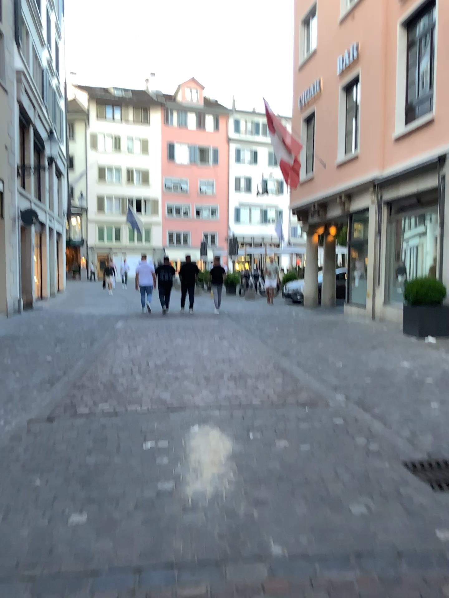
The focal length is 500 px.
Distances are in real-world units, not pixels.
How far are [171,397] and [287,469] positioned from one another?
1460 mm

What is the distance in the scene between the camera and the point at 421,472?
117 inches

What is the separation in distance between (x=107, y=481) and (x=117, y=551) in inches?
28.9

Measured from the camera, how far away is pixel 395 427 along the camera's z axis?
3643 mm

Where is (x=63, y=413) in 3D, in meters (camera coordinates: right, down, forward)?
(-1.28, 0.97, 3.95)

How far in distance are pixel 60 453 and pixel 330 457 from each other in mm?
1749

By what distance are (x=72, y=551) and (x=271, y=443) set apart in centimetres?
157

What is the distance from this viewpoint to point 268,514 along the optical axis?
2.52m

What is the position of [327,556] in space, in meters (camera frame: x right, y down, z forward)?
(0.45, 1.13, 2.13)

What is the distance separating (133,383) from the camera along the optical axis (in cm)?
466

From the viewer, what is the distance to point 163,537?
225 centimetres

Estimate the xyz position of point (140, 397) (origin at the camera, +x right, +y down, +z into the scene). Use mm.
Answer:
(-722, 909, 4301)

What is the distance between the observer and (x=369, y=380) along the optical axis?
475 cm

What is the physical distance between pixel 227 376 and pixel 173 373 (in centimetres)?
54

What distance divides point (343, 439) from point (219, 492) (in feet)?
3.77

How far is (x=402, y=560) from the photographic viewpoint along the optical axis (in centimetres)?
203

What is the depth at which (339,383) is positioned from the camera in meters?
4.69

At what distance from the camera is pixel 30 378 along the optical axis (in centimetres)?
484
